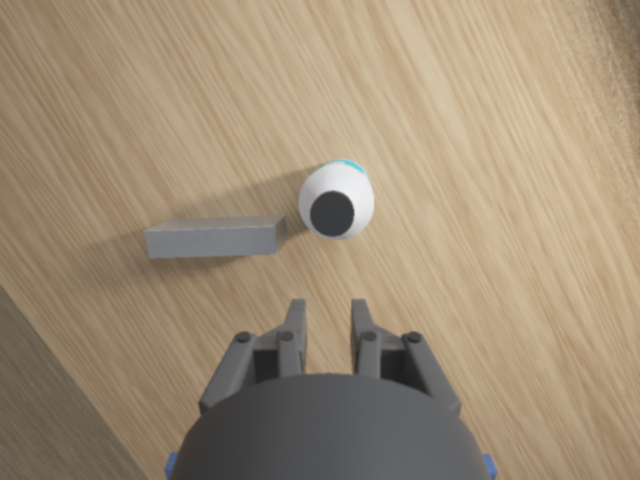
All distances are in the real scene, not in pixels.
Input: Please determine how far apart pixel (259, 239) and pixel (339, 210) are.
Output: about 137 mm
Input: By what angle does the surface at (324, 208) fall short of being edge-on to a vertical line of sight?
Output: about 90°
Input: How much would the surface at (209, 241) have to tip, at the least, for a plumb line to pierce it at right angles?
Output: about 0°
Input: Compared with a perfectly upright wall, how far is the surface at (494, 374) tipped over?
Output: about 90°
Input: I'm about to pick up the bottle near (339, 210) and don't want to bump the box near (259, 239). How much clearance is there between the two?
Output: about 37 mm
